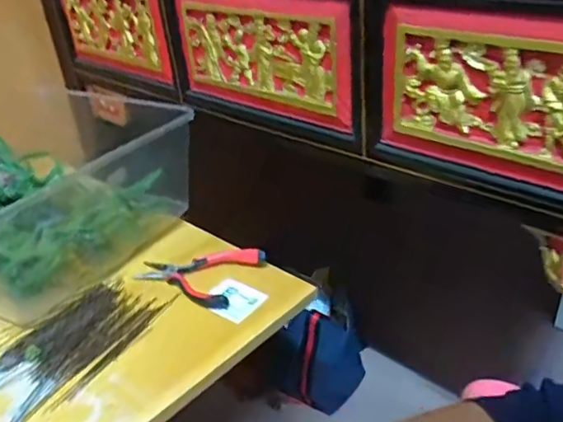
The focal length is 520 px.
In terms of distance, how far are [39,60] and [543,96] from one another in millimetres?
831

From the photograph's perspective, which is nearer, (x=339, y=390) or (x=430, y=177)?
(x=430, y=177)

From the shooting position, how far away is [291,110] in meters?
0.55

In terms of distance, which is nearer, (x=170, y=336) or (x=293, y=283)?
(x=170, y=336)

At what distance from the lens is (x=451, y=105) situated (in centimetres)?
41.4

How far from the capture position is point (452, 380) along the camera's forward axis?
1098 millimetres

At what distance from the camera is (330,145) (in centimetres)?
53.1

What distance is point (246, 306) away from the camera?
0.55 metres

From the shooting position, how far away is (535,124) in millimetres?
373

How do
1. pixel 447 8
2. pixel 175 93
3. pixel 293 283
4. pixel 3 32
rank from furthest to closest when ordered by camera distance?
1. pixel 3 32
2. pixel 175 93
3. pixel 293 283
4. pixel 447 8

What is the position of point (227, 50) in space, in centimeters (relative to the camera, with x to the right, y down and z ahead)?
(-5.9, -17.6, 57.8)

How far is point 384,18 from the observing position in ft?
1.38

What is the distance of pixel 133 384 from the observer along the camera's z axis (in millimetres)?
478

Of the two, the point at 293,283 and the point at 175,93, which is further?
the point at 175,93

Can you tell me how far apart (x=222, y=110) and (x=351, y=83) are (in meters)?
0.21

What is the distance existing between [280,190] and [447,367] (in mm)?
525

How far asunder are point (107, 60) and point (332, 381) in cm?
65.9

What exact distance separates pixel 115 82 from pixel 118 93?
0.073 feet

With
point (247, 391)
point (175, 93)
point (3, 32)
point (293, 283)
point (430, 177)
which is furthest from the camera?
point (247, 391)

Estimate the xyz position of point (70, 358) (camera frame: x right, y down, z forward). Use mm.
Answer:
(-195, 137, 499)

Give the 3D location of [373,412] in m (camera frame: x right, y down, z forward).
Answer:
(0.196, 0.427, 1.098)

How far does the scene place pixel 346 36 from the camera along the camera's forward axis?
453 millimetres

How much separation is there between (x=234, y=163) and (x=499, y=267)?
1.681ft
